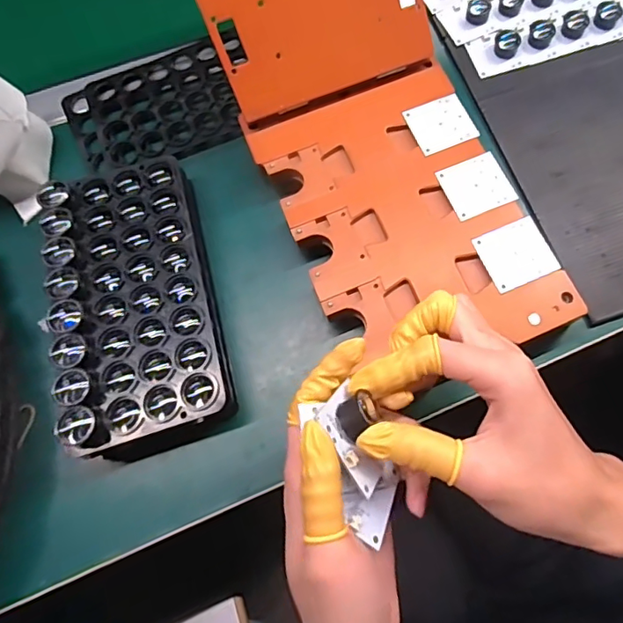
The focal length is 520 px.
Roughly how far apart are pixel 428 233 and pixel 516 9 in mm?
252

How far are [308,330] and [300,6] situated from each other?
23.4 centimetres

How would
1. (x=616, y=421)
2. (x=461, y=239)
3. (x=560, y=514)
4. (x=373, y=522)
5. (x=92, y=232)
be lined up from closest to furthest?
1. (x=560, y=514)
2. (x=373, y=522)
3. (x=461, y=239)
4. (x=92, y=232)
5. (x=616, y=421)

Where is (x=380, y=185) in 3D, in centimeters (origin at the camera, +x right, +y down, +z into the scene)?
(5.2, -9.5, 37.5)

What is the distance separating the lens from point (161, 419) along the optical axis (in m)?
0.346

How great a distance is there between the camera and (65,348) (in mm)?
355

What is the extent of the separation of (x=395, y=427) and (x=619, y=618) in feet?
1.131

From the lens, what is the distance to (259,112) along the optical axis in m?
0.384

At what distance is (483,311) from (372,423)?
0.441 feet

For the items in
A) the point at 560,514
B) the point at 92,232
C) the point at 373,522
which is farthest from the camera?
the point at 92,232

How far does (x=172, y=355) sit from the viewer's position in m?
0.357

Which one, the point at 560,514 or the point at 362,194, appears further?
the point at 362,194

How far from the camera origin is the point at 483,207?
1.173 ft

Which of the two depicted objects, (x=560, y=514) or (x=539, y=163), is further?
(x=539, y=163)

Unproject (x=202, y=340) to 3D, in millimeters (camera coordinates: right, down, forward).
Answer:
(-70, 17, 356)

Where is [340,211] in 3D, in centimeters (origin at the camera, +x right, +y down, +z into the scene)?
(2.2, -7.4, 37.5)

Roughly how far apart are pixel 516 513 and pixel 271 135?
0.304m

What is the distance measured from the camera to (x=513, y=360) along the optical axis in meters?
0.243

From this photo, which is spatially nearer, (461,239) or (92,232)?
(461,239)

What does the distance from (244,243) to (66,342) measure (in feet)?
0.451

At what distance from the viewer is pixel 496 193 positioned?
0.358 metres

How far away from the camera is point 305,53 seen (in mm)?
368

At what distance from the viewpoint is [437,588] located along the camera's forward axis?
0.469 meters
